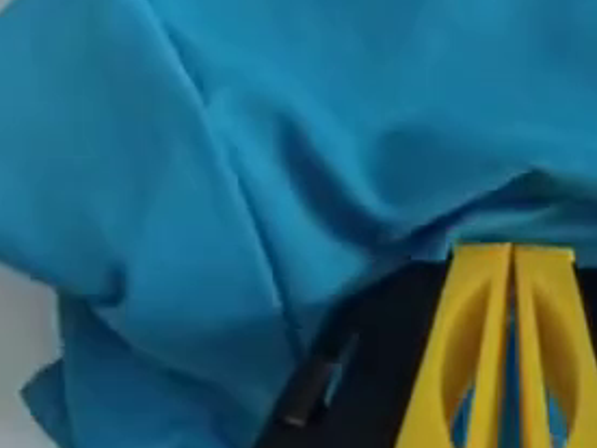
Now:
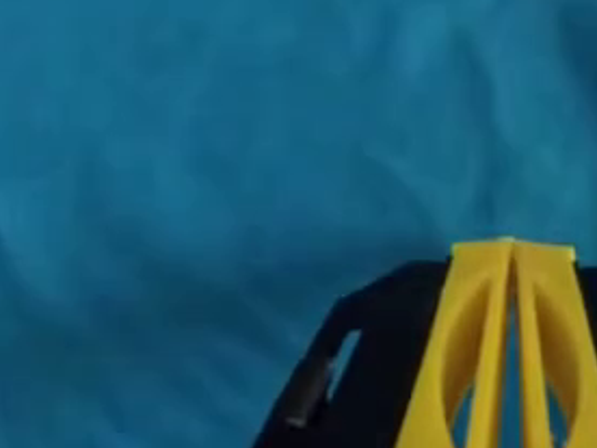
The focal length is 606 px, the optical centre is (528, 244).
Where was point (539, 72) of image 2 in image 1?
out of view
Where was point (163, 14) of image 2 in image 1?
out of view
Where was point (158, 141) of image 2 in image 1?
out of view
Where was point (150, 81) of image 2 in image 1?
out of view
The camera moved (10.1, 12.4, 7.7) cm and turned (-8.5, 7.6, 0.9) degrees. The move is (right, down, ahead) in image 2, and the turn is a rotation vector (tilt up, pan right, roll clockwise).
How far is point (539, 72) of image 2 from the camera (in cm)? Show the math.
Same point in image 1: out of view, so can't triangulate
Depth by eye ≈ 19.8 cm
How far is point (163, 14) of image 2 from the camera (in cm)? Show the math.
Same point in image 1: out of view, so can't triangulate
Depth by eye ≈ 15.3 cm
